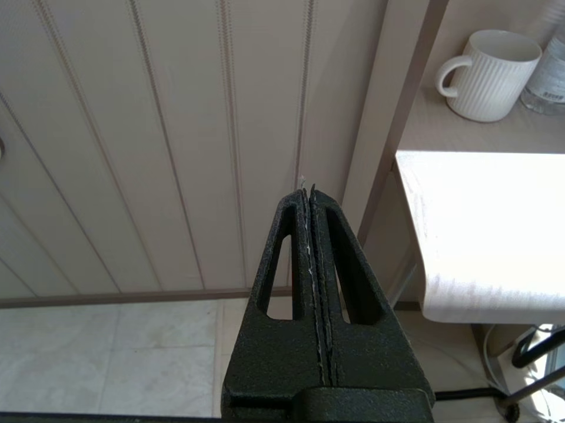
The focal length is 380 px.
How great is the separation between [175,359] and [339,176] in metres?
0.72

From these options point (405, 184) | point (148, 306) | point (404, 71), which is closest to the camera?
point (404, 71)

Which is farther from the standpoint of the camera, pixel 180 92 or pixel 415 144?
pixel 180 92

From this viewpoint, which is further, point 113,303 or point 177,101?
point 113,303

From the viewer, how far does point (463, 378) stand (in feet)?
3.65

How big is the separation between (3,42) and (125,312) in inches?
33.31

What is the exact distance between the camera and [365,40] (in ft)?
1.93

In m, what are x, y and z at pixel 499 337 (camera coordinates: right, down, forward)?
(0.632, 0.368, 1.129)

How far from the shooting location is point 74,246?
3.216 feet

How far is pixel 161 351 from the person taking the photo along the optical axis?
1115 millimetres

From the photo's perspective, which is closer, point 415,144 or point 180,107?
point 415,144

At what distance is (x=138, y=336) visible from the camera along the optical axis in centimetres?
114.6

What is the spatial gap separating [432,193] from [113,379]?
3.337 feet

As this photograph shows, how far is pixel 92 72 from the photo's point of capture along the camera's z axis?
61.9 cm

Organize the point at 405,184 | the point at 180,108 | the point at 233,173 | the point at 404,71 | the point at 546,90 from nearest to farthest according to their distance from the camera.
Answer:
the point at 404,71 < the point at 405,184 < the point at 546,90 < the point at 180,108 < the point at 233,173

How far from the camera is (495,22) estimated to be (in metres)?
0.58

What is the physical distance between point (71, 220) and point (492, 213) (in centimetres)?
86.9

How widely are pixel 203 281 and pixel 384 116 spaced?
0.79 meters

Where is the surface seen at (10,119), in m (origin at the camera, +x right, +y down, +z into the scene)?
(-0.491, -0.167, 0.685)

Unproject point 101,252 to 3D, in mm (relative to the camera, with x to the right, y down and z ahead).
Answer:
(-476, 107, 1001)

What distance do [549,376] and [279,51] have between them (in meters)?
0.94

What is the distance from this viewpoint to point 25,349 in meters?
1.14

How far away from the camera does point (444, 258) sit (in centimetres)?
42.7
